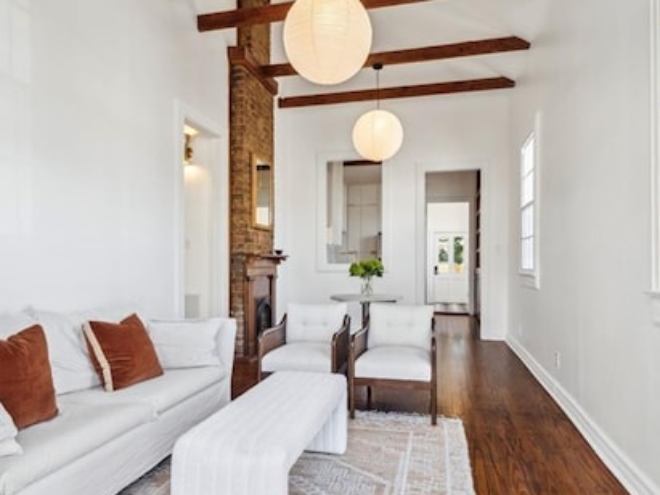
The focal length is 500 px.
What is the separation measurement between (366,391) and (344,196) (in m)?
5.17

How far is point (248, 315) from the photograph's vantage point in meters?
5.45

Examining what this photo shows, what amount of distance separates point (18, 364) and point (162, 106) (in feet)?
9.04

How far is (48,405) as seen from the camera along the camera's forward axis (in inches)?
79.3

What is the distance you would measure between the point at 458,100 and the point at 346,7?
4.48m

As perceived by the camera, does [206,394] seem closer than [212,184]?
Yes

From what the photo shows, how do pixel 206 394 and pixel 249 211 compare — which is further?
pixel 249 211

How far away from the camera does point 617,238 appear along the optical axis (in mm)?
2636

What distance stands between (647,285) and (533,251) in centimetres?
280

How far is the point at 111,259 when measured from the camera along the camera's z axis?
3.50 metres

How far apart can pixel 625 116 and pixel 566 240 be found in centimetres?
133

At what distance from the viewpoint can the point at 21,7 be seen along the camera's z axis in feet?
8.97

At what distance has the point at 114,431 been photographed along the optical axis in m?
2.06

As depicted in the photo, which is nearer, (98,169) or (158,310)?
(98,169)

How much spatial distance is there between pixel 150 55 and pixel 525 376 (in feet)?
13.9

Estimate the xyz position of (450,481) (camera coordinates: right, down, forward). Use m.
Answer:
(0.57, 1.11, 2.36)

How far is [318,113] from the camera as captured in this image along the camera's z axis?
7.74m

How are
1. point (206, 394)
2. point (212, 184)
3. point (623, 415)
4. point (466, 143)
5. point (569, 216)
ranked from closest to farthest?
point (623, 415)
point (206, 394)
point (569, 216)
point (212, 184)
point (466, 143)

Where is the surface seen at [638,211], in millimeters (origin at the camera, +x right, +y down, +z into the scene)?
(1427, -164, 2366)

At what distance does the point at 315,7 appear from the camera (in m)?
3.16

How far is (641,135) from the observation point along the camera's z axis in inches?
91.9

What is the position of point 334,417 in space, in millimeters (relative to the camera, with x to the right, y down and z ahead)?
(24, 913, 2675)

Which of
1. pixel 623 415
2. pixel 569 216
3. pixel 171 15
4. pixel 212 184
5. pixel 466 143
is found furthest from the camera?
pixel 466 143
